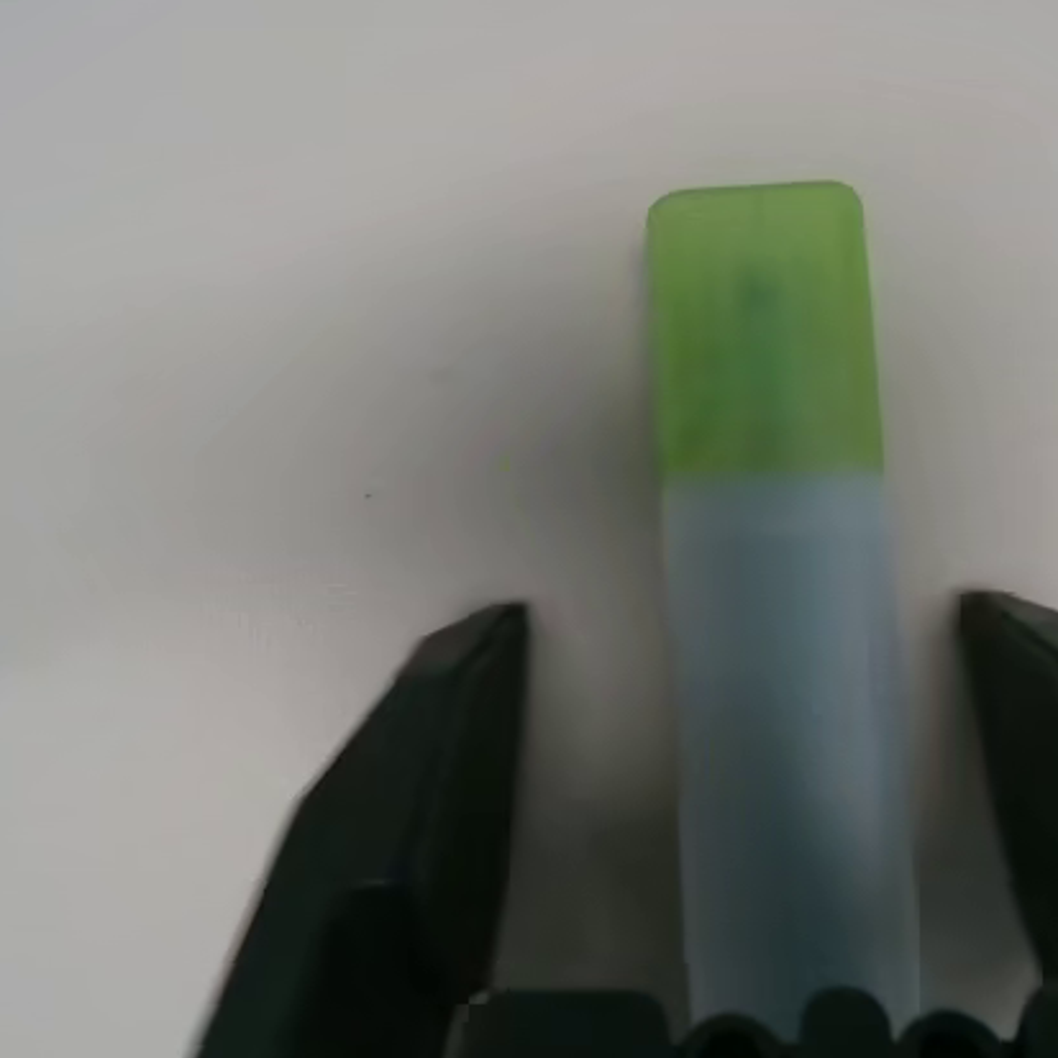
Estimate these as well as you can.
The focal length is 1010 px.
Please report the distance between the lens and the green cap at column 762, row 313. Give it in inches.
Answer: 4.6
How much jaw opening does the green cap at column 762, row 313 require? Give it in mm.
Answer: 25
